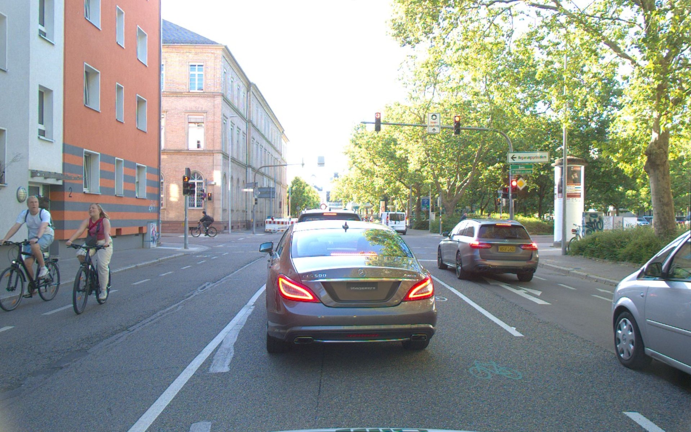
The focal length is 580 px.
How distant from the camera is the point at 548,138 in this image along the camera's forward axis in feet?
177

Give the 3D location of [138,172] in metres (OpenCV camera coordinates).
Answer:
(-8.93, -1.57, 24.35)

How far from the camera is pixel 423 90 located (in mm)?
49730

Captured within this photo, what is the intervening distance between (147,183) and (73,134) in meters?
7.22

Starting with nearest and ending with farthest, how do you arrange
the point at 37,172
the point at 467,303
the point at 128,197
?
1. the point at 467,303
2. the point at 37,172
3. the point at 128,197

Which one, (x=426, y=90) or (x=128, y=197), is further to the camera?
(x=426, y=90)

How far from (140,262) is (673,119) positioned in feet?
57.6

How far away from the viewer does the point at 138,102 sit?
25383 mm

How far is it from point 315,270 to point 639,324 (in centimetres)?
342

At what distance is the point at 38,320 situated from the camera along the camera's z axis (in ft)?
29.0

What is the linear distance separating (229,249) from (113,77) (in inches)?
343

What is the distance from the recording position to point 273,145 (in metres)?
75.2

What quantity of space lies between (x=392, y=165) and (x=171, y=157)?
2898cm

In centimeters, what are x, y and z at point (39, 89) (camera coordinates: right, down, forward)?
(-880, -330, 1640)

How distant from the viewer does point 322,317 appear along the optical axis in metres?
5.53

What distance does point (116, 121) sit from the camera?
860 inches

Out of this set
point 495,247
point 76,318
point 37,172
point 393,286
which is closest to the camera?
point 393,286

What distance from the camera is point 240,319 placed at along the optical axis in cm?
863

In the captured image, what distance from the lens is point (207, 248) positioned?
27.6 meters

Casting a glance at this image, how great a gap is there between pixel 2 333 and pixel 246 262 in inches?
461

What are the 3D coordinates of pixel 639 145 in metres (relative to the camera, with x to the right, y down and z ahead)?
(9.81, -2.17, 19.78)

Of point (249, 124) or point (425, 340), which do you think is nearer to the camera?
point (425, 340)

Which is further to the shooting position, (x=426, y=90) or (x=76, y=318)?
(x=426, y=90)
